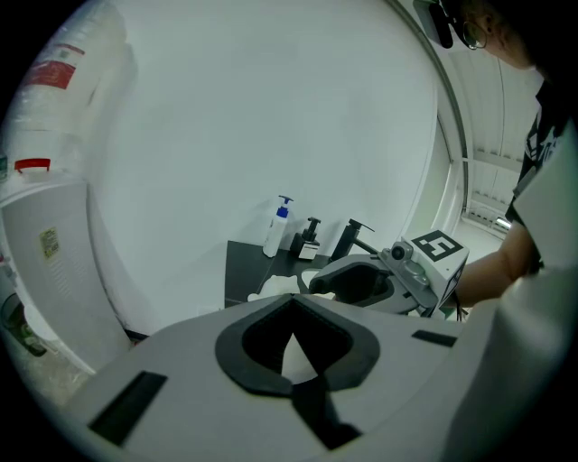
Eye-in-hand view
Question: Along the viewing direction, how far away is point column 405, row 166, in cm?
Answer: 57.3 cm

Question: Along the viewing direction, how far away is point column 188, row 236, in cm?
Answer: 34.6 cm

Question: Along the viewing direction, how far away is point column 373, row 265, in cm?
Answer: 15.6 cm

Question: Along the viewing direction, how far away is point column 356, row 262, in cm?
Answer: 16.6 cm

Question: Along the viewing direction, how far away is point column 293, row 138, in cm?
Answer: 35.4 cm

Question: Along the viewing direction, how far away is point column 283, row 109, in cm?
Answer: 31.2 cm

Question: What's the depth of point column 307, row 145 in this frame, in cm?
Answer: 37.6 cm

